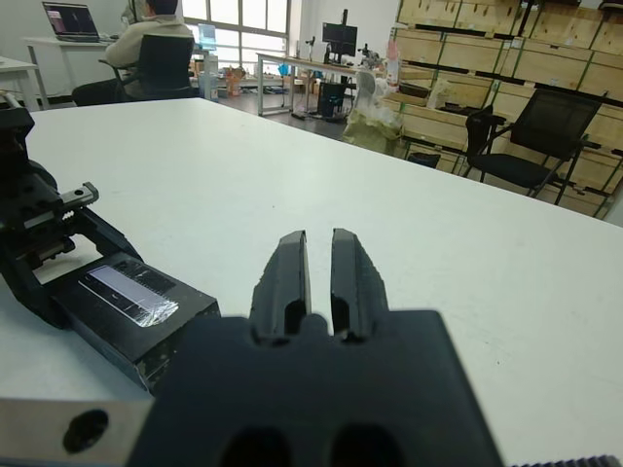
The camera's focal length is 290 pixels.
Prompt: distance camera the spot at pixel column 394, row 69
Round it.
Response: 9 feet

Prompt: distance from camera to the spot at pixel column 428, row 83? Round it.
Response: 9 feet

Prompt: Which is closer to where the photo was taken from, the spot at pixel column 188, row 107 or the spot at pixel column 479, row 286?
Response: the spot at pixel column 479, row 286

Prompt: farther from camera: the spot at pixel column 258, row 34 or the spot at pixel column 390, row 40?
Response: the spot at pixel column 258, row 34

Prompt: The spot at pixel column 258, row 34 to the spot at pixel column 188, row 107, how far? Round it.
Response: 17 feet

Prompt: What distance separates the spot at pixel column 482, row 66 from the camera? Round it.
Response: 8 feet

